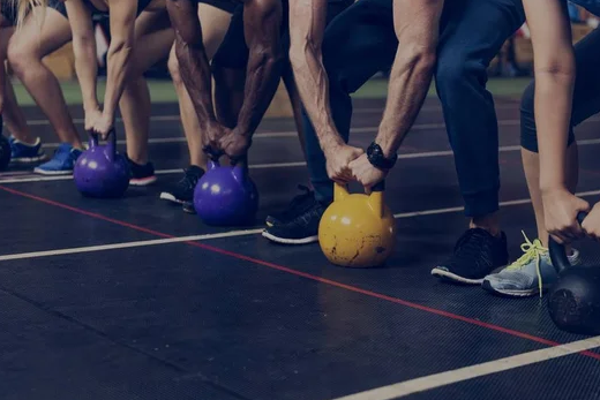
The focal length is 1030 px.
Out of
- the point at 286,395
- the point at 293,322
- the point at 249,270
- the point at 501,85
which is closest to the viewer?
the point at 286,395

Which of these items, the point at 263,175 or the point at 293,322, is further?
the point at 263,175

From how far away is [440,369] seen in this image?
232 cm

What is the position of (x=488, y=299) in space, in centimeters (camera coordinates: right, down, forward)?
(54, 28, 294)

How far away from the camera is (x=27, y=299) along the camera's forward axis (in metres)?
2.92

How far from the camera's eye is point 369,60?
345 centimetres

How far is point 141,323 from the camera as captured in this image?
2684mm

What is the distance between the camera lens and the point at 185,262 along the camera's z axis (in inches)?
134

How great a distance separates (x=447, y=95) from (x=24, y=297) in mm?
1359

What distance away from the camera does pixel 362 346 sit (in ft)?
8.15

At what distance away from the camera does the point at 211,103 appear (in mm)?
3944

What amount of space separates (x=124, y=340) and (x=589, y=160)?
416cm

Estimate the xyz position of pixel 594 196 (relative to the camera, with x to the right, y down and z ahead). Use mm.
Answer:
(1362, -16, 4746)

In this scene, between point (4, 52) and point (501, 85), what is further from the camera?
point (501, 85)

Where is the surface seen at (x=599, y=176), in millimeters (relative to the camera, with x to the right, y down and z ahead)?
(1575, -121, 5404)

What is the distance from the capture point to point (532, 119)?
9.59 ft

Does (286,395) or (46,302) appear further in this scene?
(46,302)

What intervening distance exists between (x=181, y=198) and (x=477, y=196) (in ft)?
5.52

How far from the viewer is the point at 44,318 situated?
2726mm

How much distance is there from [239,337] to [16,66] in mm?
3278

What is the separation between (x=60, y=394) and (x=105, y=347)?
33 centimetres

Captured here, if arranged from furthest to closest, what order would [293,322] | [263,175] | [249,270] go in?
1. [263,175]
2. [249,270]
3. [293,322]

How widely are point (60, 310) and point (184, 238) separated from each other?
1.02 metres
